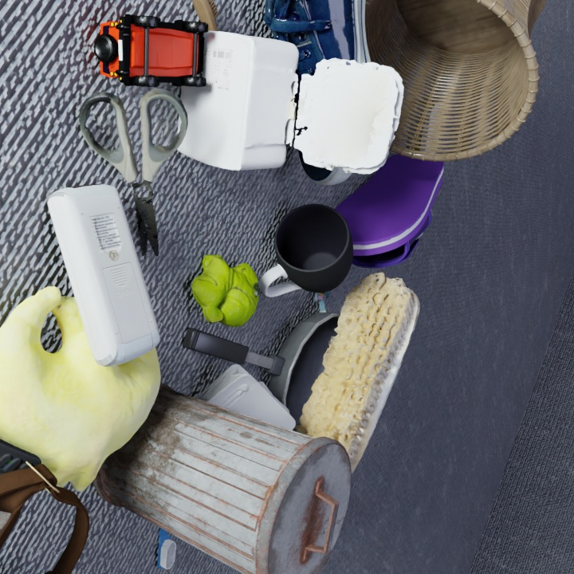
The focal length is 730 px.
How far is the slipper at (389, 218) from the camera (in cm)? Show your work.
Edges: (353, 251), (444, 165)
True size across the view ≈ 16.7 cm
Size in the image = sqrt((444 - 353)^2 + (251 - 165)^2) = 125 px
Distance from the camera = focal length * true size / size in the image = 730 * 16.7 / 125 = 97.5 cm
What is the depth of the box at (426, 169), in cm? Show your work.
Edges: (421, 98), (424, 231)
True size across the view ≈ 20.4 cm
Size in the image = sqrt((424 - 421)^2 + (231 - 98)^2) = 133 px
Distance from the camera = focal length * true size / size in the image = 730 * 20.4 / 133 = 112.0 cm
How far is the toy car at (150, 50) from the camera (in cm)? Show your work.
Edges: (93, 49), (205, 53)
True size across the view ≈ 8.5 cm
Size in the image = sqrt((205 - 93)^2 + (53 - 49)^2) = 112 px
Distance from the camera = focal length * true size / size in the image = 730 * 8.5 / 112 = 55.4 cm
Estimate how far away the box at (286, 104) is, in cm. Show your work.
Edges: (180, 94), (397, 127)
True size across the view ≈ 17.7 cm
Size in the image = sqrt((397 - 180)^2 + (127 - 94)^2) = 219 px
Distance from the camera = focal length * true size / size in the image = 730 * 17.7 / 219 = 59.0 cm
